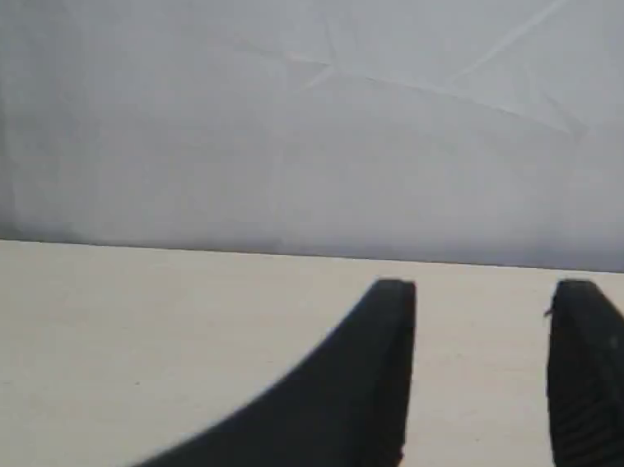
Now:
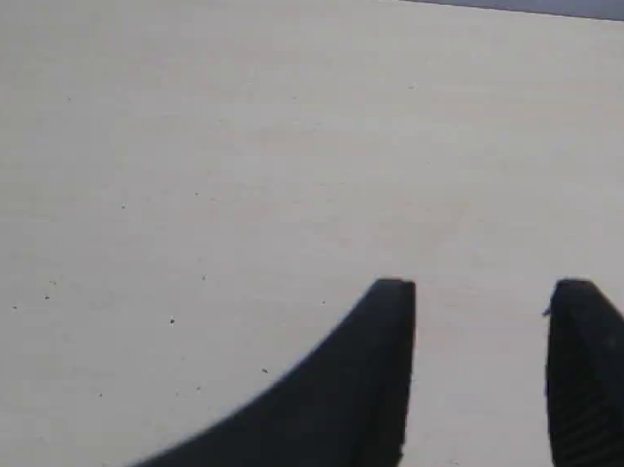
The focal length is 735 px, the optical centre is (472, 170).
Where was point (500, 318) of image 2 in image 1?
out of view
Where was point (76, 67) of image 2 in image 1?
[147, 346]
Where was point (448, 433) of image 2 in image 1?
out of view
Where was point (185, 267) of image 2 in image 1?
out of view
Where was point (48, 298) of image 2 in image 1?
out of view
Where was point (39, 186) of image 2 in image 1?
out of view
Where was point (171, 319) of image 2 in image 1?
out of view
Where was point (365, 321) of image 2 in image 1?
on the gripper
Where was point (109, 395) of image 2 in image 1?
out of view
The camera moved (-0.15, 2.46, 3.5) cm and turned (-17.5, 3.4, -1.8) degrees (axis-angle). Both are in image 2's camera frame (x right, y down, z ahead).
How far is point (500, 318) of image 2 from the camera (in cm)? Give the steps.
In image 1: out of view, so can't triangulate
Depth by eye ≈ 35.6 cm
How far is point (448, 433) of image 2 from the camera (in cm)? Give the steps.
In image 1: out of view, so can't triangulate
Depth by eye ≈ 30.0 cm
